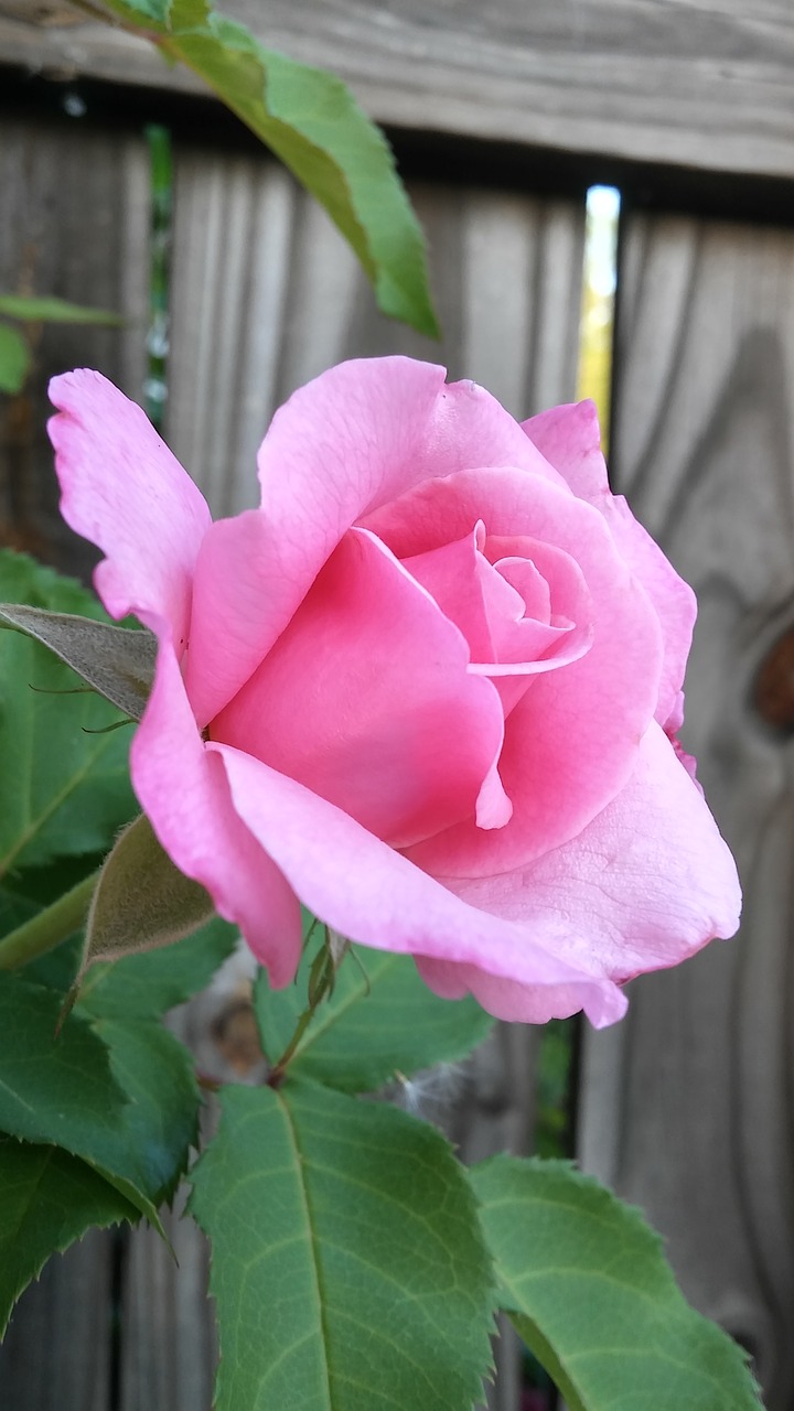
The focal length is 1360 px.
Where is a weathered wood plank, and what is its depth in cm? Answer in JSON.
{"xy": [330, 315], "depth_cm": 42.3}
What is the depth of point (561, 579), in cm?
19.3
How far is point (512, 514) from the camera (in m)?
0.194
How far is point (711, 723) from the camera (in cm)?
46.4
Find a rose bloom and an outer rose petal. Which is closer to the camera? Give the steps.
Rose bloom: pixel (411, 685), depth ≈ 18.2 cm
Outer rose petal: pixel (393, 891), depth ≈ 16.2 cm
Depths: 16.2 < 18.2
Closer: outer rose petal
